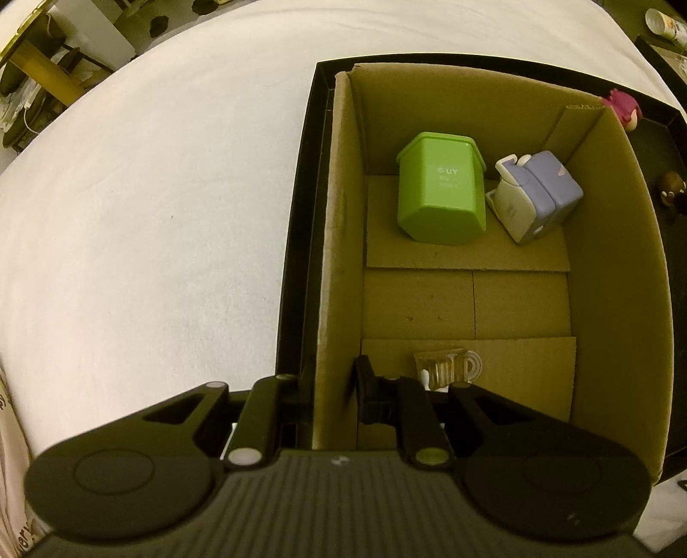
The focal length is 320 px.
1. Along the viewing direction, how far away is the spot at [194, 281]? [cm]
Looks like 23.7 cm.
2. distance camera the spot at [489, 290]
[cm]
It's roughly 18.1 cm from the lens.
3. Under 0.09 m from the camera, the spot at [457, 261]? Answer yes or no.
No.
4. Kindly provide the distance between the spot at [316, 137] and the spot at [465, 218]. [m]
roughly 0.141 m
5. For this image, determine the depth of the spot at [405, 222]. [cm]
Roughly 17.2 cm.
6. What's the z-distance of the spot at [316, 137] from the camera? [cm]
It's 23.4 cm away.
